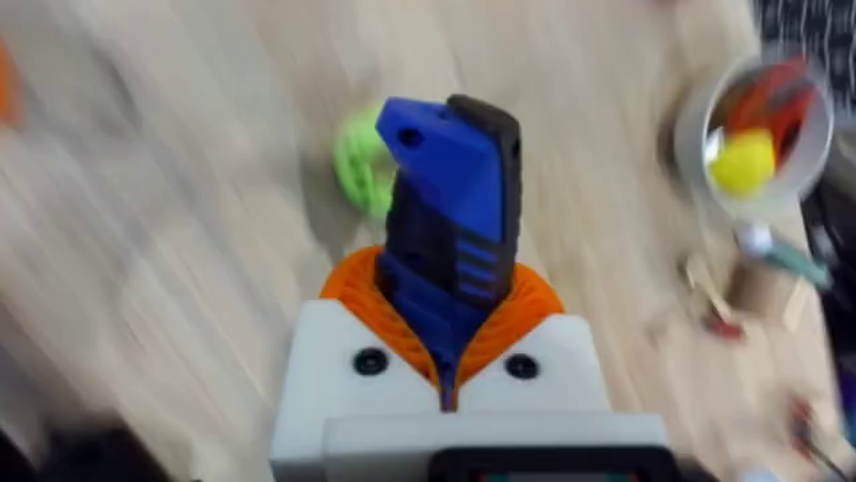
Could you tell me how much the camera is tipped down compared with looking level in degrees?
69
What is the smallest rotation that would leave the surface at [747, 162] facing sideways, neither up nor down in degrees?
70
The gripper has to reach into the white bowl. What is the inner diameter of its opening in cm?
14.3
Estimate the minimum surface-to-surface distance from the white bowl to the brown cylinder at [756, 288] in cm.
4.3
